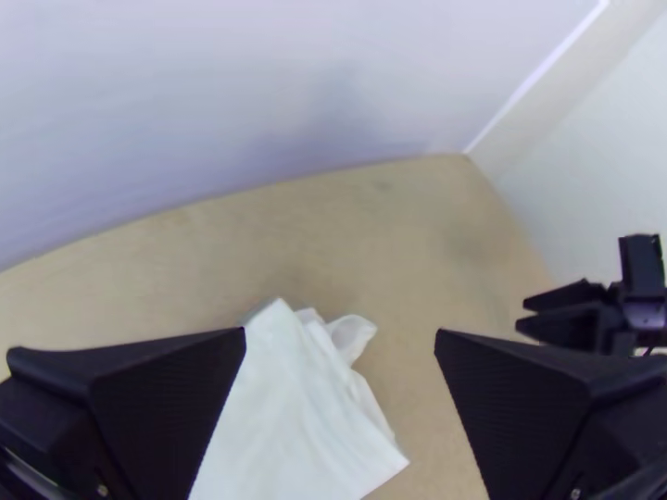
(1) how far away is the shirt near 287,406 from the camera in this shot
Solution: 270 millimeters
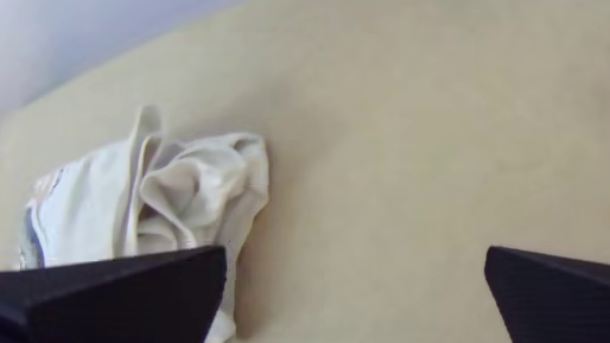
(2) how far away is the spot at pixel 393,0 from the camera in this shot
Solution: 305 millimeters
